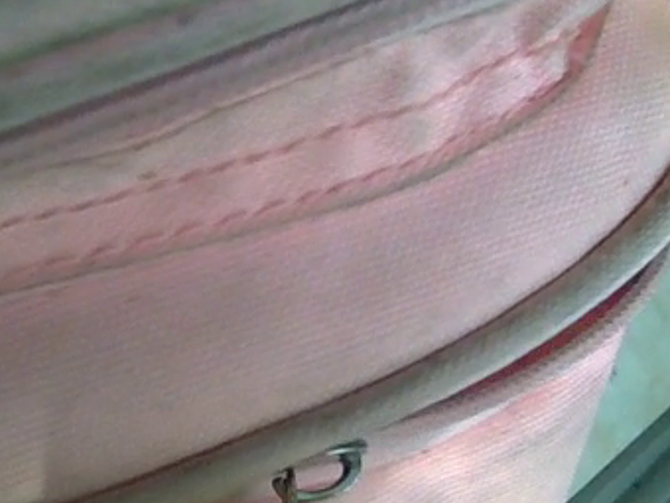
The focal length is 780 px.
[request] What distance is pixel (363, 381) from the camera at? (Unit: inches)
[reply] 3.3 in.
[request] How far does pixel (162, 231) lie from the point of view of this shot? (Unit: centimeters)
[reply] 7.1 cm.
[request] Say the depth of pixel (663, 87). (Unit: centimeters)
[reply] 9.3 cm.
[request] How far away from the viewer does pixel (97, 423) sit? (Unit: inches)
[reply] 2.9 in.
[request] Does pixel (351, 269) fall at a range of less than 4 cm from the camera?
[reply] No.
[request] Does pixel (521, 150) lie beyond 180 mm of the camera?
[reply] No.
